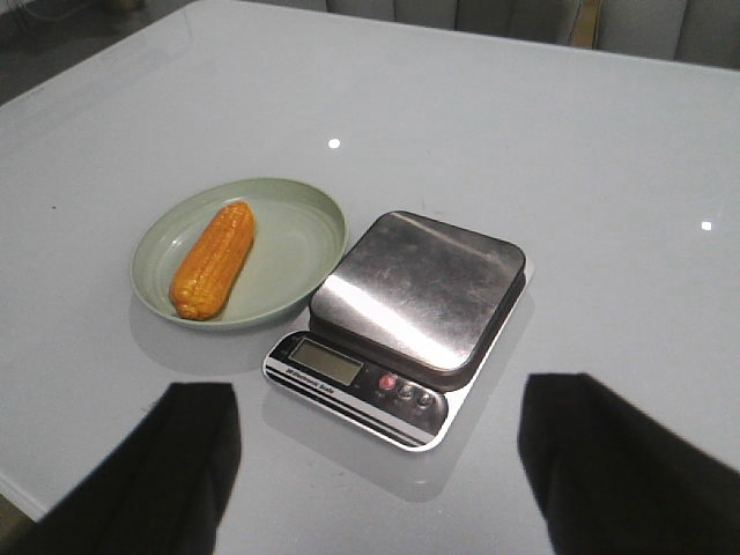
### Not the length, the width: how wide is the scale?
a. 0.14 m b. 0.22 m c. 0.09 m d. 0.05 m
a

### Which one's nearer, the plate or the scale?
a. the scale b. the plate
a

